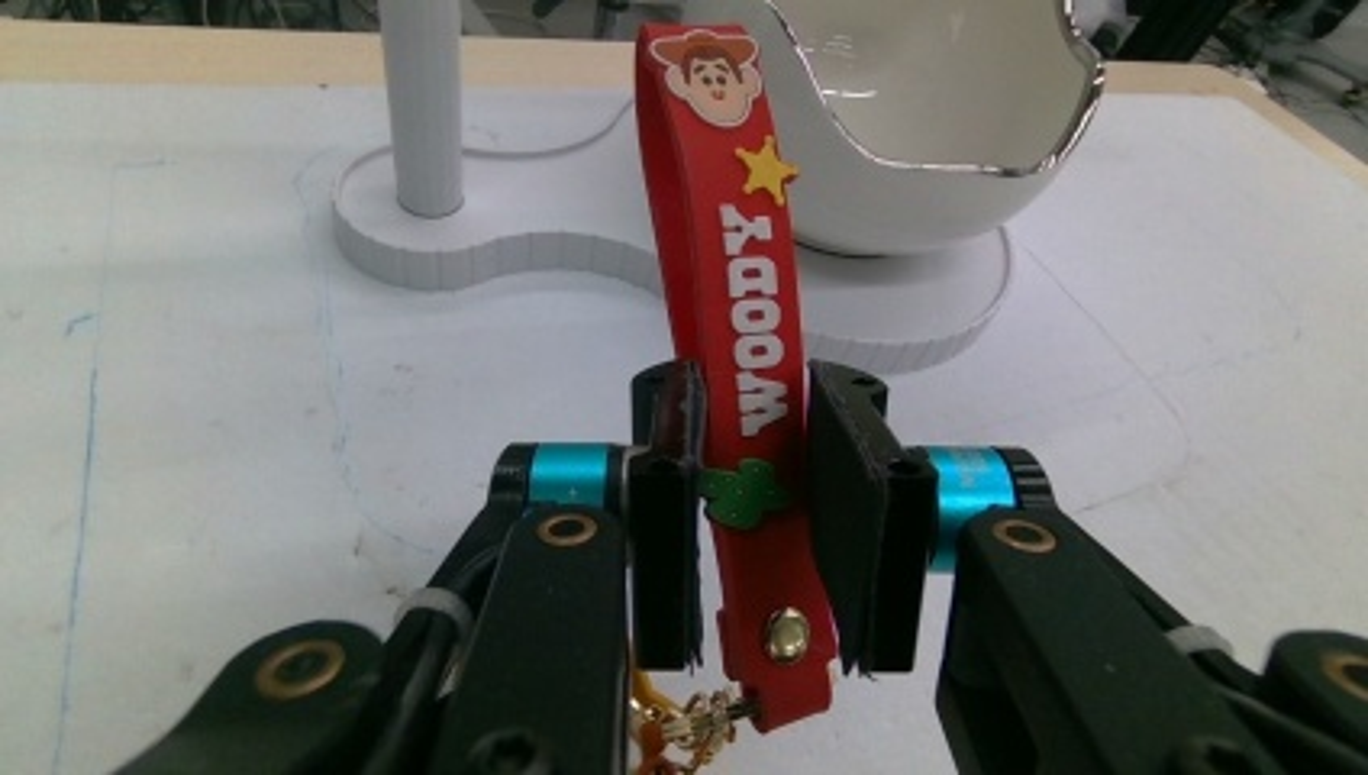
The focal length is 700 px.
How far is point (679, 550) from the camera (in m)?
0.079
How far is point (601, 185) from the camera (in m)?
0.248
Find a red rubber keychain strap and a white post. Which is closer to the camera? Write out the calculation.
Red rubber keychain strap: at (714, 166), depth: about 9.8 cm
White post: at (424, 92), depth: about 19.0 cm
Depths: 9.8 < 19.0
Closer: red rubber keychain strap
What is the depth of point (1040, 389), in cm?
25.4
